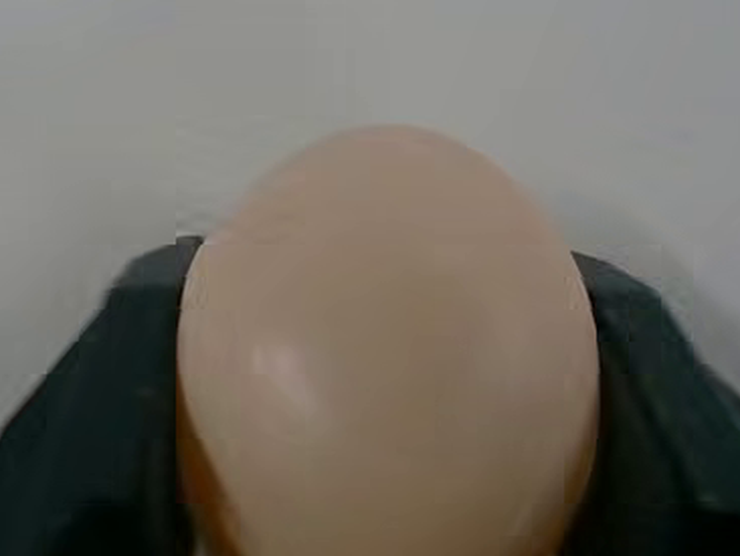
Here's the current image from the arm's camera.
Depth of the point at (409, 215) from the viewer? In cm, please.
I'd estimate 7.1 centimetres.
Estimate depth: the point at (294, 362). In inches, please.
2.5 inches from the camera.
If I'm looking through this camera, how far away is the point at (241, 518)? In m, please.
The point at (241, 518) sits about 0.065 metres away.
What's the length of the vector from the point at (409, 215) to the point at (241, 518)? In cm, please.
roughly 2.9 centimetres
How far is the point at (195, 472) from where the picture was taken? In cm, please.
Estimated at 6.6 centimetres.
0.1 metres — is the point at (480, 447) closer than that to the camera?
Yes
